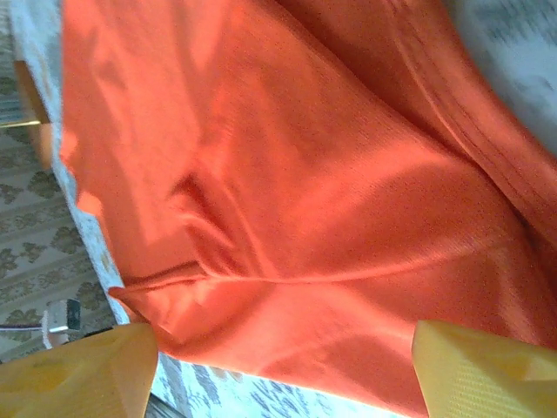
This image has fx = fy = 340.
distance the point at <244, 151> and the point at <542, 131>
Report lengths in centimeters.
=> Around 12.6 centimeters.
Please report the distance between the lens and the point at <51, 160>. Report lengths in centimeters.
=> The point at <51, 160> sits about 71.6 centimeters away.
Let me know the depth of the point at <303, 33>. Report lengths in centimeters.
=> Looks like 12.7 centimeters.
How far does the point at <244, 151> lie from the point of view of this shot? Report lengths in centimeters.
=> Roughly 17.7 centimeters.
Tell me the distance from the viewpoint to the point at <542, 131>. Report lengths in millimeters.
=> Depth: 83 millimeters.
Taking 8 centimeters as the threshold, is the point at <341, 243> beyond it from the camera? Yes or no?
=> Yes
